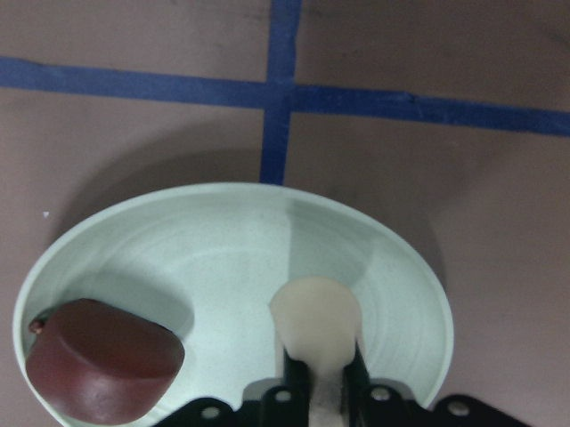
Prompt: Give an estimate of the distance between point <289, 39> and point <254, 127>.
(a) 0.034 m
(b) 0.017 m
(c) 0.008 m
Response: a

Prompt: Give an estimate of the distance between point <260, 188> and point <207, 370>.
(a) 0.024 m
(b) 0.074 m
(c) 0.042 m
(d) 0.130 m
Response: d

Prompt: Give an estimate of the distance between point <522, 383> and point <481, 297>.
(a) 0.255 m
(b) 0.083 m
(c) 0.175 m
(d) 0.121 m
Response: b

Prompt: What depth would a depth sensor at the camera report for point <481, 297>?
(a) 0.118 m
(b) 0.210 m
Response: b

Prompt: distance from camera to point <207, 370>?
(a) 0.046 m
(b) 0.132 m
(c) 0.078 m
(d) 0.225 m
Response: d

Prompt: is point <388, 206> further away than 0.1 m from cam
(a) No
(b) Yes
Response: b

